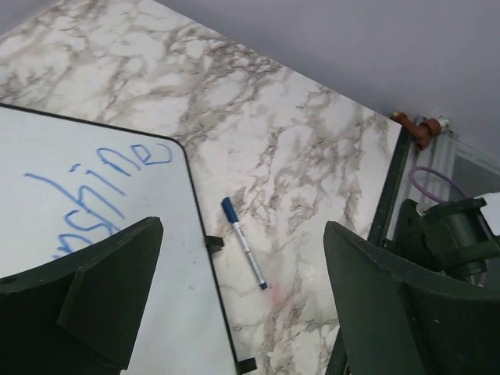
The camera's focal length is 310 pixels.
[INFO] L/R offset from the gripper to the board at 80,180: Left 7 inches
[INFO] tool tip to the small blue marker cap at 226,203: 12 inches
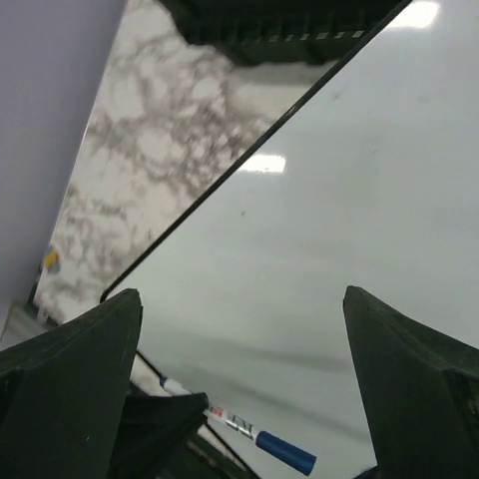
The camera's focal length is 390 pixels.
[INFO] L/R offset from the gripper to the marker: Right 1 inch
